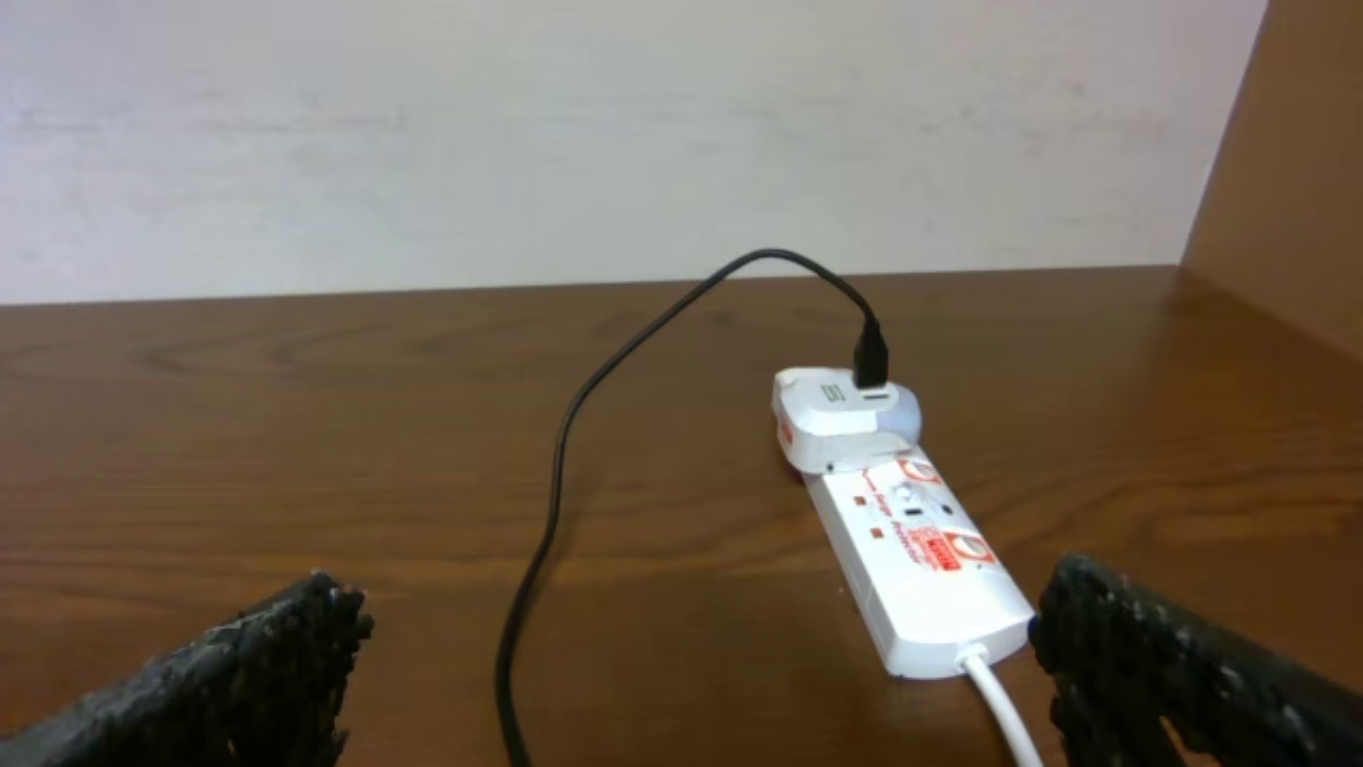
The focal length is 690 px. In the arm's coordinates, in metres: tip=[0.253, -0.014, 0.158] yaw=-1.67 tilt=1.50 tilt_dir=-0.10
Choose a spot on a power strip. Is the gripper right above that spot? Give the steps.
Power strip: pixel (916, 559)
Where the gripper would land: below the image
Gap right in the image: about 0.104 m
Gap up in the image: about 0.158 m
Image right, in the arm's axes = (cos(yaw), sin(yaw)) = (cos(-1.67), sin(-1.67)) = (-0.099, -0.995)
Image up, in the arm's axes = (-sin(yaw), cos(yaw)) = (0.995, -0.099)
Move = gap right * image right + gap up * image up = 0.104 * (-0.099, -0.995) + 0.158 * (0.995, -0.099) = (0.147, -0.119) m
New position = tip + move = (0.253, -0.014) + (0.147, -0.119) = (0.400, -0.133) m
Distance to move = sqrt(0.147^2 + (-0.119)^2) = 0.189 m
Lined up (within 0.02 m)? 0.189 >= 0.02, so no
